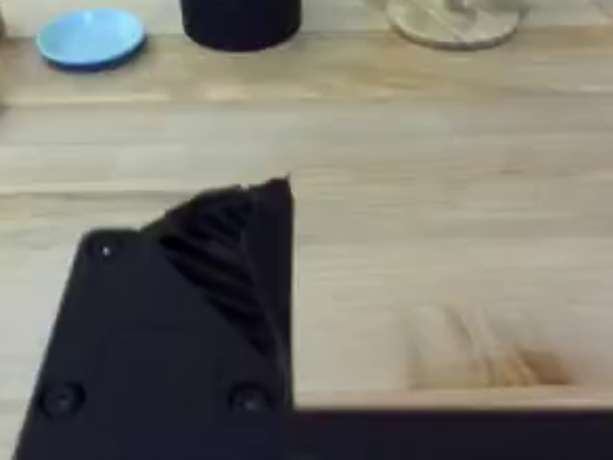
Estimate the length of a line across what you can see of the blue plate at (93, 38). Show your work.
Real span ≈ 8.1 cm
Edges: (36, 39), (145, 39)
Span in the image = 145 − 36 = 109 px
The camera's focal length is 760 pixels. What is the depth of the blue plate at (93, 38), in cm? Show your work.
Depth = focal length × real span / span in the image = 760 × 8.1 / 109 = 56.5 cm
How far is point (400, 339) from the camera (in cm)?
35.9
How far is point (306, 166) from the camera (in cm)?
46.0
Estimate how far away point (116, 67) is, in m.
0.553
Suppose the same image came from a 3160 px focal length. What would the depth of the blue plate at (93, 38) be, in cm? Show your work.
Depth = focal length × real span / span in the image = 3160 × 8.1 / 109 = 234.8 cm
